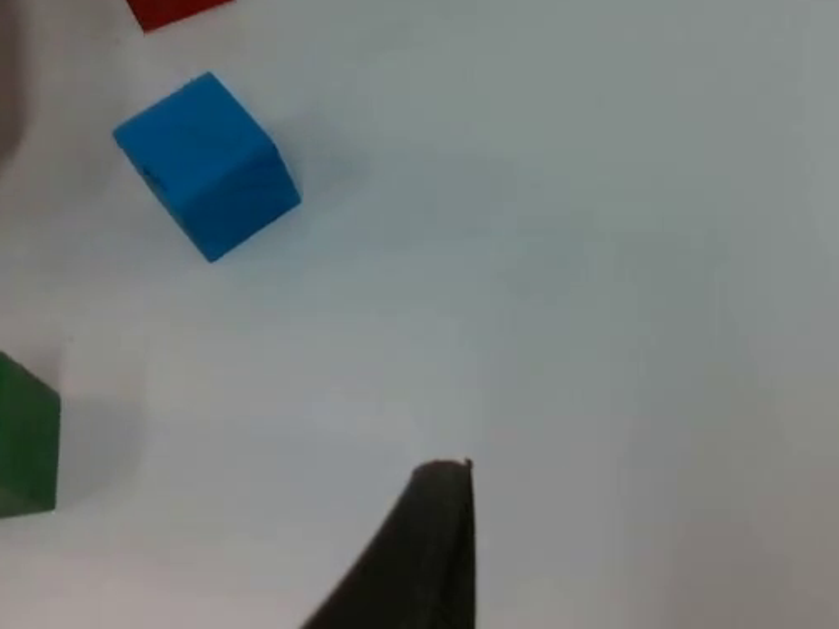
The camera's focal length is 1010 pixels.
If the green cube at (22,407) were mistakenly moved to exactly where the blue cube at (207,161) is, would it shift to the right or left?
right

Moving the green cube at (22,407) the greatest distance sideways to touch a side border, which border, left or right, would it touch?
right

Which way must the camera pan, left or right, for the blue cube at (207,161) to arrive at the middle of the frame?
left

